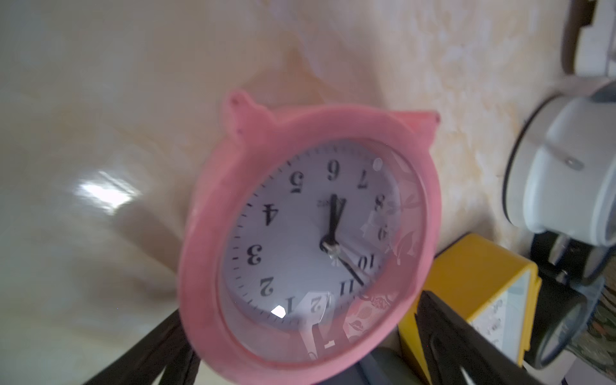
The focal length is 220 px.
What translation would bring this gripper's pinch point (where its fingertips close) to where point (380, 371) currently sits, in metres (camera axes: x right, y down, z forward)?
(0.045, 0.062, 0.043)

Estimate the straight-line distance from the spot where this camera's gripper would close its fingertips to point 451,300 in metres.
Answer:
0.100

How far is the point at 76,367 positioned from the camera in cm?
8.7

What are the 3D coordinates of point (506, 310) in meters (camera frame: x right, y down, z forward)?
(0.162, 0.098, 0.178)

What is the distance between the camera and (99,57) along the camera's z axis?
0.068 m

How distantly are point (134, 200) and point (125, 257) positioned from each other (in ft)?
0.074

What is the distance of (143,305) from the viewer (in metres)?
0.092

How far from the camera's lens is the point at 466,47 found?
12.9 centimetres

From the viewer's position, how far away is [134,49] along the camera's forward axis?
7.1 cm

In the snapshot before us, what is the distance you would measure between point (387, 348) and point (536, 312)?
0.148 m

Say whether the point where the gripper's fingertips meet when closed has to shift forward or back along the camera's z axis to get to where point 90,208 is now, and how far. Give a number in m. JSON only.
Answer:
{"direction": "back", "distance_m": 0.019}

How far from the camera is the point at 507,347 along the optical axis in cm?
19.7

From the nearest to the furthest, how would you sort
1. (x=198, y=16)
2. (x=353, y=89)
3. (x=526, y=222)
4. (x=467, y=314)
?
(x=198, y=16)
(x=353, y=89)
(x=467, y=314)
(x=526, y=222)

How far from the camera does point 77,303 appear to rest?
3.23 inches

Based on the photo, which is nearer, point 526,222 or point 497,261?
point 497,261

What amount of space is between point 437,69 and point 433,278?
0.128 m

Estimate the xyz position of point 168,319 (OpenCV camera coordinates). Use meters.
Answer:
(-0.052, 0.046, 0.078)

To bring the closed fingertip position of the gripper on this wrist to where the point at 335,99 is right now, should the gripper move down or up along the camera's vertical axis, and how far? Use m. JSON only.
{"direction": "up", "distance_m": 0.089}

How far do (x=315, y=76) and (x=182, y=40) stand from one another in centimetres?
5.2

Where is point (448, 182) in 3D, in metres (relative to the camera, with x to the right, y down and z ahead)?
(0.098, -0.002, 0.153)

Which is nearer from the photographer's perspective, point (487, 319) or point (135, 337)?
point (135, 337)

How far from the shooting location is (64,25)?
2.51 inches

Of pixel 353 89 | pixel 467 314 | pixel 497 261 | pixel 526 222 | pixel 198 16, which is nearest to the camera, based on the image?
pixel 198 16

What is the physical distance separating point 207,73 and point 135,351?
0.090 metres

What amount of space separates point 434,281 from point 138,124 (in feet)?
0.606

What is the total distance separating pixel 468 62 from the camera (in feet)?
0.434

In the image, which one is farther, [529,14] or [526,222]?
[526,222]
